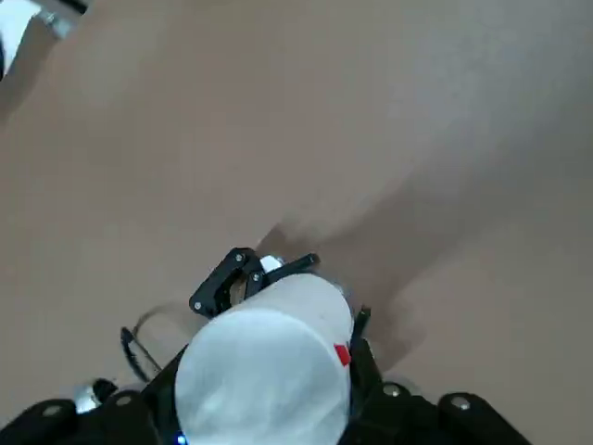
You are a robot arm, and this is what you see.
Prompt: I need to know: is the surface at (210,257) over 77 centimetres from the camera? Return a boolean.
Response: False

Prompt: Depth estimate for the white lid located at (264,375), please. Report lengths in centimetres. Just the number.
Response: 11.2

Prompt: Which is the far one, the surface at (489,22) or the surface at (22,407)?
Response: surface at (22,407)

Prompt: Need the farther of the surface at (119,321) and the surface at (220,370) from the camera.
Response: surface at (119,321)

